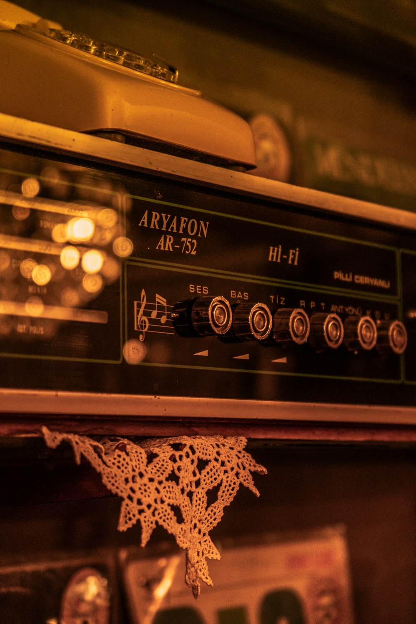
1. From the camera, how far is the crocheted lace doily, in mm?
671mm
